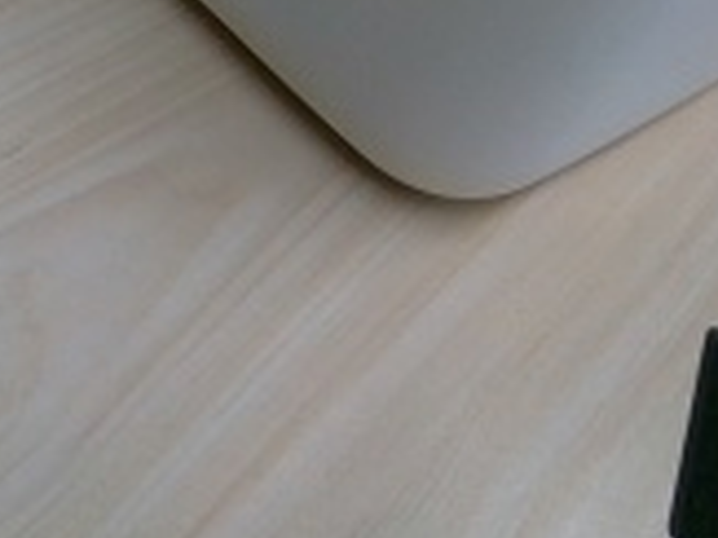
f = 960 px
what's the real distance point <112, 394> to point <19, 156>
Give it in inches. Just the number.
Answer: 2.5
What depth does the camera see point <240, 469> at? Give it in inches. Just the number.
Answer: 7.1
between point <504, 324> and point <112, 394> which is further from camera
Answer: point <504, 324>
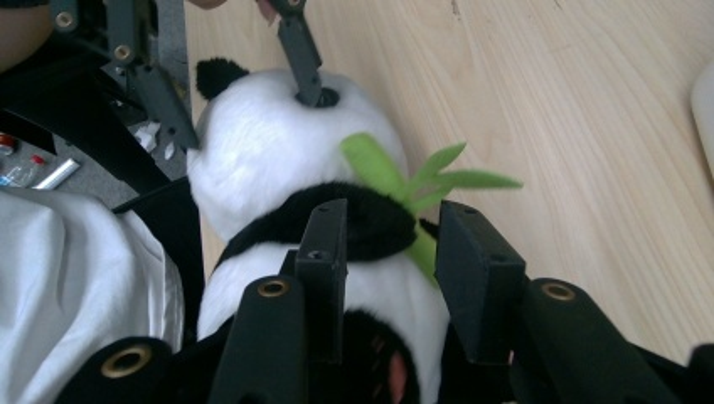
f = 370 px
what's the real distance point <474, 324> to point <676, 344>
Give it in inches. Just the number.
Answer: 9.0
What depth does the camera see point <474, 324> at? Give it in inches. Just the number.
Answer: 3.0
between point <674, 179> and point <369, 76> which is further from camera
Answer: point <369, 76>
